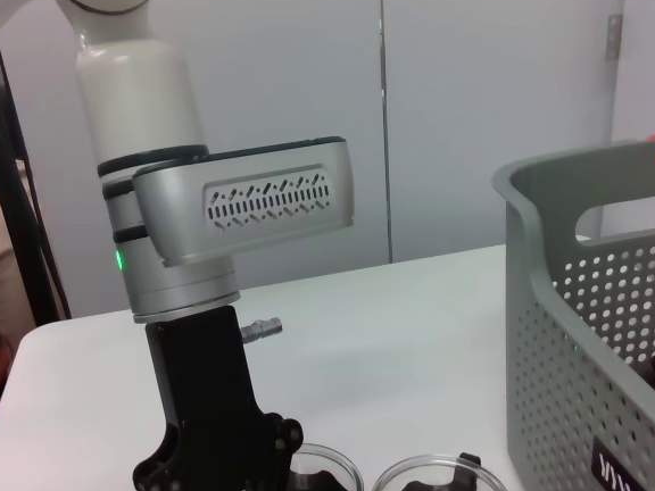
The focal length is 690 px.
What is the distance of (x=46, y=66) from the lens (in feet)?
2.255

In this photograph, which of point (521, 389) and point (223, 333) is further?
point (521, 389)

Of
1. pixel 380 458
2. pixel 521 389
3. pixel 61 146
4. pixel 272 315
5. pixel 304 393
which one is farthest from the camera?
pixel 61 146

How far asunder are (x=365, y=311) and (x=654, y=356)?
0.249 m

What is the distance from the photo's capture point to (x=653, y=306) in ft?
1.513

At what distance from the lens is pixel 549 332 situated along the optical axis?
33.8 cm

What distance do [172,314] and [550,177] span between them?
229 millimetres

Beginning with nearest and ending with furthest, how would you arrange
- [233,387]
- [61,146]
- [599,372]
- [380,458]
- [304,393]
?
[599,372]
[233,387]
[380,458]
[304,393]
[61,146]

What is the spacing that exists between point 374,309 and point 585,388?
0.327m

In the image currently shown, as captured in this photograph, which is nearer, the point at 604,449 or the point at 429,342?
the point at 604,449

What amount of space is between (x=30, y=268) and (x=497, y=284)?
0.685 m

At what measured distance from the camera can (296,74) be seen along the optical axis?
0.703m

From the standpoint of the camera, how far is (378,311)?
2.057ft

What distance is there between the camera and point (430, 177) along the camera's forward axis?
0.766 metres

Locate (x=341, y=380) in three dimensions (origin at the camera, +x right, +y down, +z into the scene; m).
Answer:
(0.011, 0.106, 0.542)

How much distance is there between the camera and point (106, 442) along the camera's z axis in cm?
49.9

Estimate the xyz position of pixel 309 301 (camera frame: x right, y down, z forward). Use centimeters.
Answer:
(-1.7, 5.3, 65.2)

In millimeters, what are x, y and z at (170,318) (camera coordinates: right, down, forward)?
(-75, 35, 327)

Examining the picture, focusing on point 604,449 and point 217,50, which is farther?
point 217,50

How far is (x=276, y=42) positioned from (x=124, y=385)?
0.359 meters

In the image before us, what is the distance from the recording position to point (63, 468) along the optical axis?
0.479m

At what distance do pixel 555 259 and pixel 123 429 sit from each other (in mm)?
328

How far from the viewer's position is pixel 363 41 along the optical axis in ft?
2.270
